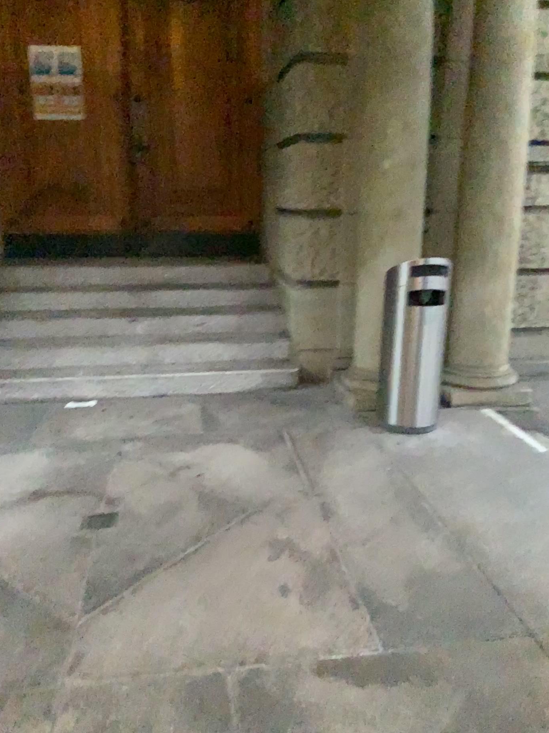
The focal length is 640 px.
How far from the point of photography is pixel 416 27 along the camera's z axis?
12.4ft

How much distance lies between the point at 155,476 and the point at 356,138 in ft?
7.82

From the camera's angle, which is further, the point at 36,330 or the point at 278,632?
the point at 36,330

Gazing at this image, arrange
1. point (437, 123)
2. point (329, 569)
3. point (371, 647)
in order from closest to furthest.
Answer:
point (371, 647) < point (329, 569) < point (437, 123)

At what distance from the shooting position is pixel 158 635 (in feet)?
6.98

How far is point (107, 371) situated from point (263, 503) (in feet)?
6.69

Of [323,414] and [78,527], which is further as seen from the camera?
[323,414]

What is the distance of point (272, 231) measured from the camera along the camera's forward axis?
4.98 m

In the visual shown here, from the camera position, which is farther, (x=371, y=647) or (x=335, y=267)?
(x=335, y=267)

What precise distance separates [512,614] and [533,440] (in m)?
1.87

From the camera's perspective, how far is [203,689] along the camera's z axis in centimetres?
189

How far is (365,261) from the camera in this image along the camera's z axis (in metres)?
4.07

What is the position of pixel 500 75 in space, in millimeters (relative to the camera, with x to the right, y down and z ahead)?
(1417, -1827, 3949)

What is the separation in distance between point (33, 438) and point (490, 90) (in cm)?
356

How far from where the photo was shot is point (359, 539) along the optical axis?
8.90ft

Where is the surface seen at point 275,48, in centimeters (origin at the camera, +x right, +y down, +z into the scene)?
(1, -238, 472)

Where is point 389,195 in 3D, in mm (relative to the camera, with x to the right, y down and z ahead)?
(725, -1080, 3985)

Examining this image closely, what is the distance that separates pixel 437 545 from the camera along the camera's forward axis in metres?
2.67

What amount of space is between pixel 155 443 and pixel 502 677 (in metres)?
2.33

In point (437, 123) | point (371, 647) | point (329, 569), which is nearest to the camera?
point (371, 647)

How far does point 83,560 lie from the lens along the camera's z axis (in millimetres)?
2554

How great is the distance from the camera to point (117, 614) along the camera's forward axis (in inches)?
88.0

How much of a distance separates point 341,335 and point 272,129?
1678 millimetres
